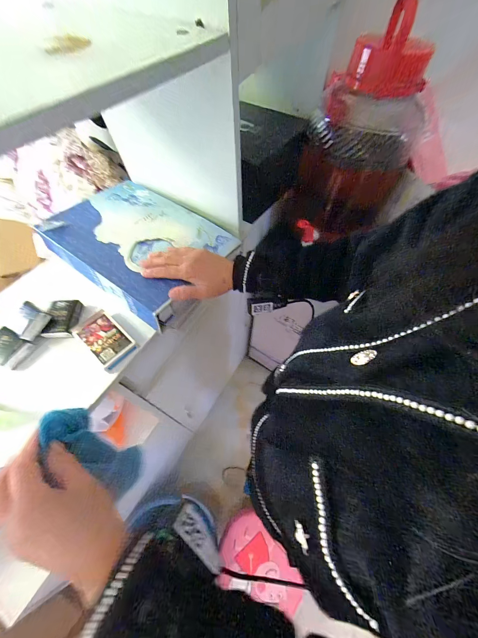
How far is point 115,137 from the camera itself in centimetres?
50.7

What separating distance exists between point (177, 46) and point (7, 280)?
59.7 centimetres

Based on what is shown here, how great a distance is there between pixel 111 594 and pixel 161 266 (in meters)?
0.367

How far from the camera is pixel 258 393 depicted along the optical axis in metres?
1.286

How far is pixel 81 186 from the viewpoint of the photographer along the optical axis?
807mm

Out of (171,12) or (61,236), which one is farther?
(61,236)

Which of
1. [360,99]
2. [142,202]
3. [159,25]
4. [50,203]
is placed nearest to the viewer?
[159,25]

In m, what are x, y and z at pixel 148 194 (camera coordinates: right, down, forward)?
(-0.209, -0.287, 0.548)

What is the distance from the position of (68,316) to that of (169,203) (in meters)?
0.313

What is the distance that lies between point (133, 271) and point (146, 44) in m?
0.324

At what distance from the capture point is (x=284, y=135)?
0.521 m

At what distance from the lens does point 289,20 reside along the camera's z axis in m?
0.341

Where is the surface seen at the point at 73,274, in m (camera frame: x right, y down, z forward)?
(-0.339, -0.092, 0.489)

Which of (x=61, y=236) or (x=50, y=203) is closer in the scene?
(x=61, y=236)

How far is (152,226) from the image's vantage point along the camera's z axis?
19.13 inches

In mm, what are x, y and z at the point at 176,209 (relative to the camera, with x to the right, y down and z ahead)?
(-137, -238, 519)

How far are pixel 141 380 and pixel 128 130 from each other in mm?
512

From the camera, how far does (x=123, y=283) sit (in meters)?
0.394

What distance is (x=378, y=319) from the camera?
29.6 cm

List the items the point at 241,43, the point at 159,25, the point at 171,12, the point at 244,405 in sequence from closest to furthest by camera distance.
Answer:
the point at 171,12
the point at 159,25
the point at 241,43
the point at 244,405

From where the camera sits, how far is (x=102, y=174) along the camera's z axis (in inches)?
29.06

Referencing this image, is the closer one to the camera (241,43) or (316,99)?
(241,43)

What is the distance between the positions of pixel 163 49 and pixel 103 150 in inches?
21.85
